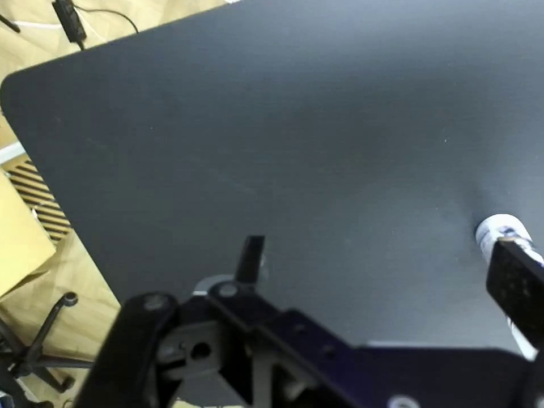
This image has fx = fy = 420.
### If I'm looking through this camera, how far away is the dark table at (x=277, y=142)? A rough figure will do.
55 cm.

### What is the depth value of the spray can at (x=498, y=230)? A rough figure will do.
49 cm.

### What is the distance between the camera and pixel (x=512, y=18)? A rough figure will do.
42 cm.

### Compared with pixel (x=477, y=130), is pixel (x=1, y=91) closer to the camera? (yes/no)
No.

### quick q: pixel (x=61, y=367) under 400 cm from the cam? (yes/no)
Yes.

### Between pixel (x=125, y=228) and pixel (x=41, y=321), what's closest to the camera?
Pixel (x=125, y=228).

### Let me check the distance from the spray can at (x=498, y=230) to the dark table at (x=277, y=142). A rough figure will do.
30 cm.

### Tell me the distance from the camera to pixel (x=474, y=211). A rough figure will do.
54 cm.

